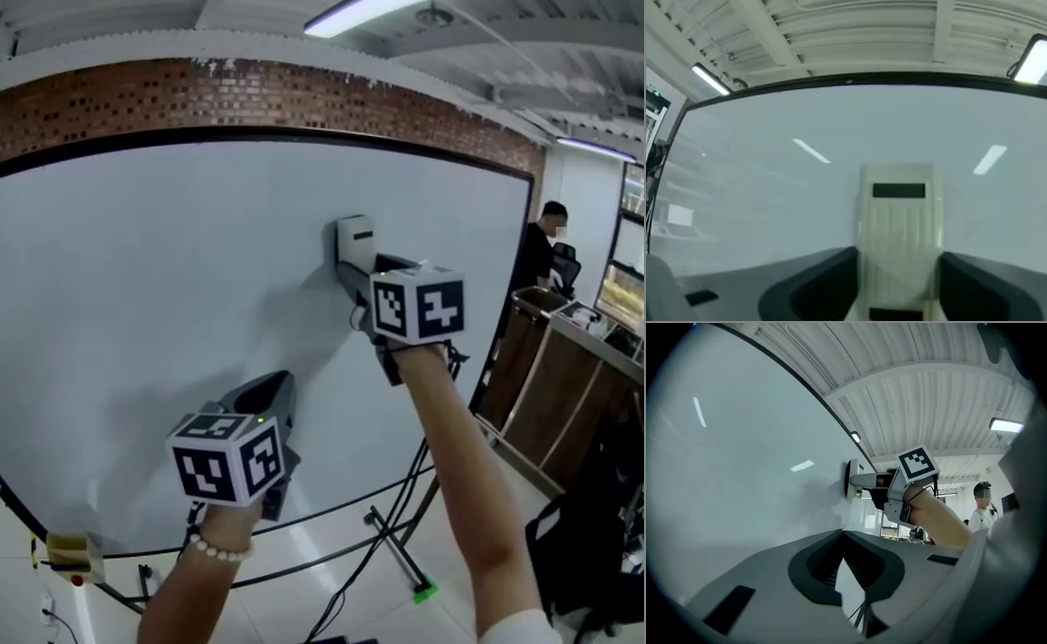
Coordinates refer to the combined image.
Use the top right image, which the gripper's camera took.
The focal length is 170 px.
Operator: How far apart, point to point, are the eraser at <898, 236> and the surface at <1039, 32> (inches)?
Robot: 68.8 in.
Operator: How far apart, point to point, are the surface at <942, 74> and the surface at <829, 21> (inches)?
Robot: 65.0 in.
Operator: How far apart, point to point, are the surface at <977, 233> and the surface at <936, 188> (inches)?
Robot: 2.3 in.
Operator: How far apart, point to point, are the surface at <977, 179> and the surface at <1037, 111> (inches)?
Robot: 4.1 in.
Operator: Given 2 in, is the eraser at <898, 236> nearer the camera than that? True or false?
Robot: False.
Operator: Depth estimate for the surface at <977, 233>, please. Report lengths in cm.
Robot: 9.5 cm.
